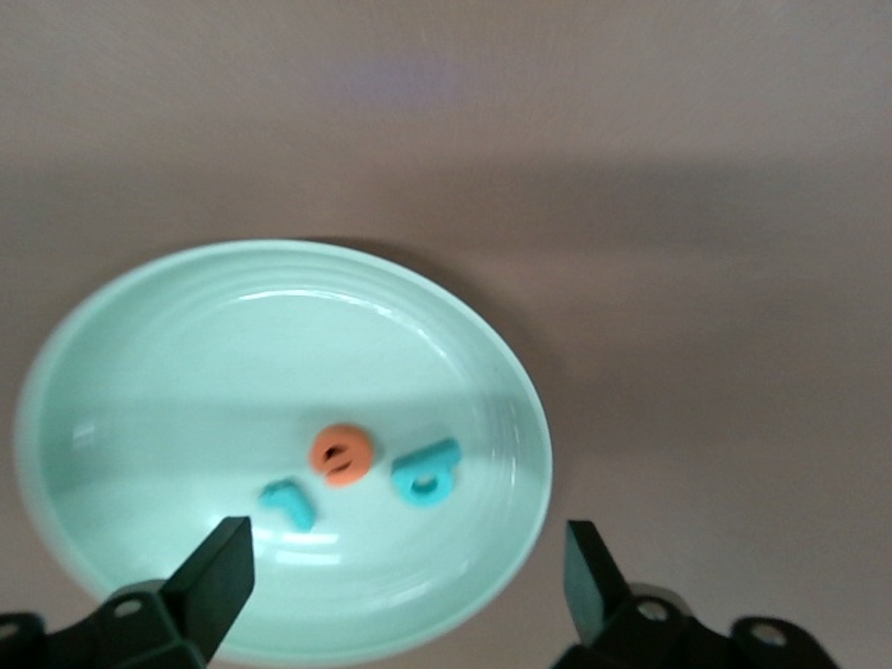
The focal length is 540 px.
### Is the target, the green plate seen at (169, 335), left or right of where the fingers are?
left

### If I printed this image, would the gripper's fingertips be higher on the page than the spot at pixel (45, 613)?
yes

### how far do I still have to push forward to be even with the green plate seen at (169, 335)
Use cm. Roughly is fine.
4 centimeters

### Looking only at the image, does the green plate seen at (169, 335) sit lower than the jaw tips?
no

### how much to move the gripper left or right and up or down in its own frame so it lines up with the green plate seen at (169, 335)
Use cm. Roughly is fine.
left by 9 centimeters; up by 6 centimeters

